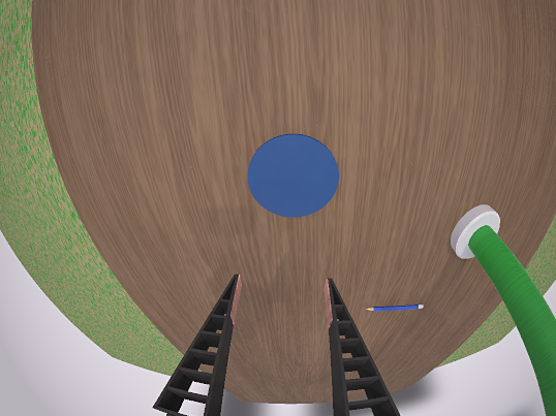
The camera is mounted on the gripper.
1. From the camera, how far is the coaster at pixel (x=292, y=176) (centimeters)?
I'd estimate 23.2 centimeters.
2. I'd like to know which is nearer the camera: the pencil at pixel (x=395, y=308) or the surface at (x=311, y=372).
The closer one is the pencil at pixel (x=395, y=308).
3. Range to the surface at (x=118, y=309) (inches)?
80.0 inches or so.
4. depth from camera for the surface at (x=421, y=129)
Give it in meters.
Approximately 0.197 meters.
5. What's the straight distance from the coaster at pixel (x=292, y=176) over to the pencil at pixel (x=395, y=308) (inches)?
Around 12.5 inches.
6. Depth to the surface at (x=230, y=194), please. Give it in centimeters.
Approximately 25.2 centimeters.
